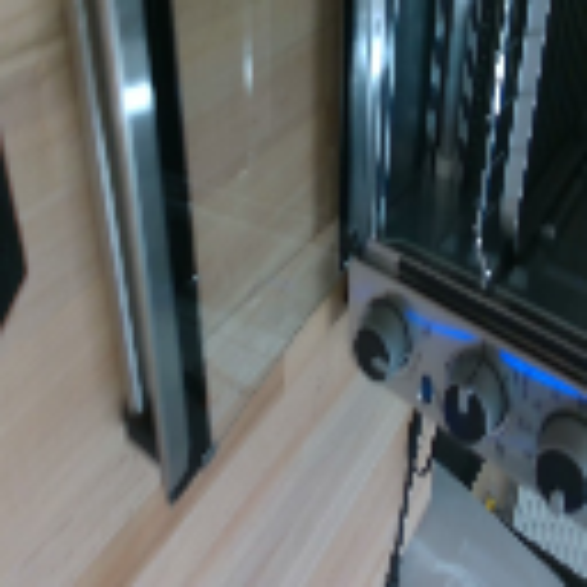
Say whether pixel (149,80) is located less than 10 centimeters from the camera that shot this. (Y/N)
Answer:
N.
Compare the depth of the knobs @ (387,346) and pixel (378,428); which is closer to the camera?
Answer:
knobs @ (387,346)
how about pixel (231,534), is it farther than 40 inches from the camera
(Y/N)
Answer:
N.
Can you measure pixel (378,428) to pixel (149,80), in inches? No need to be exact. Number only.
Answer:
16
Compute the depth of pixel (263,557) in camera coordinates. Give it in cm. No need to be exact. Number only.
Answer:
43
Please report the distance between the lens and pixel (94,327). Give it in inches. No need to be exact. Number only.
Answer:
10
